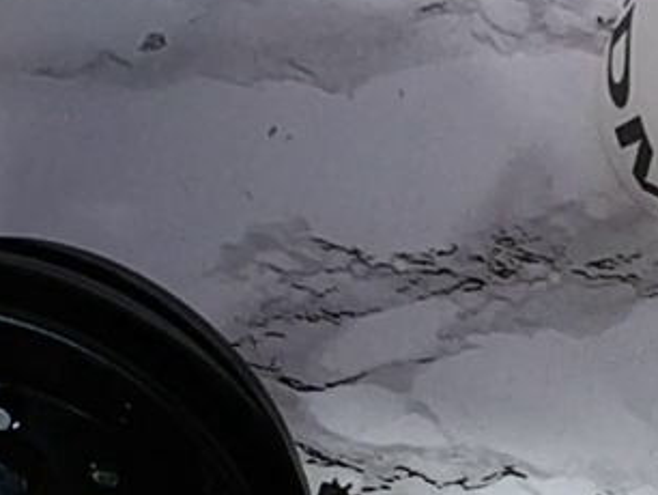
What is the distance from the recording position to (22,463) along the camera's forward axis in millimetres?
98

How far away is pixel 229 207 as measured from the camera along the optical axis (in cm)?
15.6

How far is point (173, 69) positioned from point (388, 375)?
8.0cm

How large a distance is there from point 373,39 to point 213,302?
66 mm

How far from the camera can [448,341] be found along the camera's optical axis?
15.4 centimetres

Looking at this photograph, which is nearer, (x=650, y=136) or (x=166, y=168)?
(x=650, y=136)

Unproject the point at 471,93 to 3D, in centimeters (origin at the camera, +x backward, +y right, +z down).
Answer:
(-15.5, 3.1, -3.2)

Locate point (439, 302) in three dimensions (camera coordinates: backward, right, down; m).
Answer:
(-0.154, 0.023, 0.012)

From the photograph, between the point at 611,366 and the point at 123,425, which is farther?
the point at 611,366

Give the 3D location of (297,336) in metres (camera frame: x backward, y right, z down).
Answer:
(-0.155, -0.006, 0.019)

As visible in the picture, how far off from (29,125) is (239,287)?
0.061 m

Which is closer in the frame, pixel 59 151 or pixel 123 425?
pixel 123 425

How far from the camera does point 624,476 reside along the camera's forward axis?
0.500 feet

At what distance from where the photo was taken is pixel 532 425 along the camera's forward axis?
153 millimetres

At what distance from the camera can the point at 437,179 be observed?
0.507 feet

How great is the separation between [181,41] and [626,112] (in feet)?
0.310

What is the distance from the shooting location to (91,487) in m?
0.098

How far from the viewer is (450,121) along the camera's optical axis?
155 millimetres

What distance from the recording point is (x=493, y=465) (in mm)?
153

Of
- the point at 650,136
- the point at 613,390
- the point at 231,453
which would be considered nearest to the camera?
the point at 231,453

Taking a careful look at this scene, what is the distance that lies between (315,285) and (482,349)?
0.124 ft

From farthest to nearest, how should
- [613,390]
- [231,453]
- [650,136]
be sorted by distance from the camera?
[613,390] > [650,136] > [231,453]

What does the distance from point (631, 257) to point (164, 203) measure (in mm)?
102
